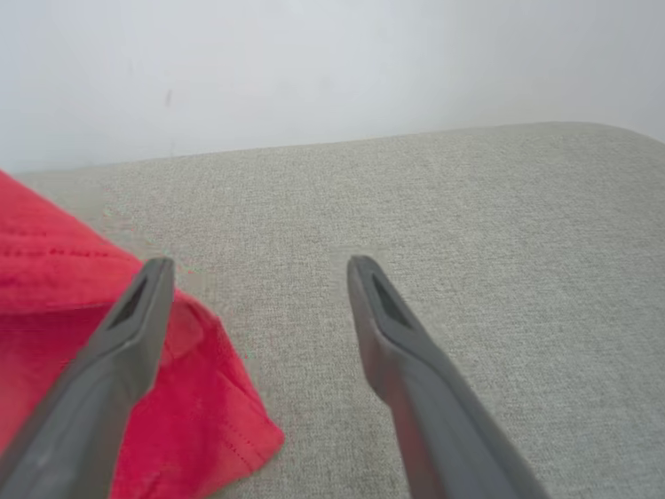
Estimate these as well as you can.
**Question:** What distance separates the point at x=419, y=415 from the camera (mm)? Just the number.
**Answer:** 71

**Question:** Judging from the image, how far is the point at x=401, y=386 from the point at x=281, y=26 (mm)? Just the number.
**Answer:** 422

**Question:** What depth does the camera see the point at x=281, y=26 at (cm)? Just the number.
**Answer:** 41.5

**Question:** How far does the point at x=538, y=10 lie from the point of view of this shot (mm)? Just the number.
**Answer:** 437

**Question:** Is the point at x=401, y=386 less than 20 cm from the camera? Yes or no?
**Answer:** yes

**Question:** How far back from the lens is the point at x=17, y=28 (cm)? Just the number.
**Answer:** 37.8

